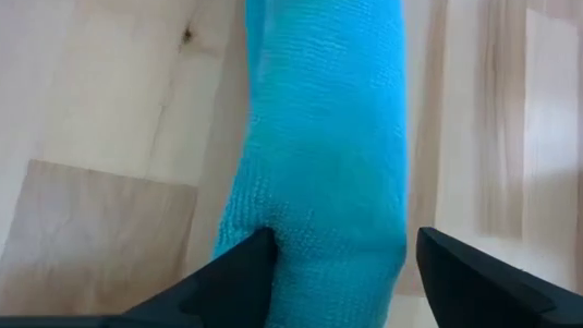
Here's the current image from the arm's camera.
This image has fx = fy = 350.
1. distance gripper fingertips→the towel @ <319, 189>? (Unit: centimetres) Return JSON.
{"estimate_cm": 2.1}
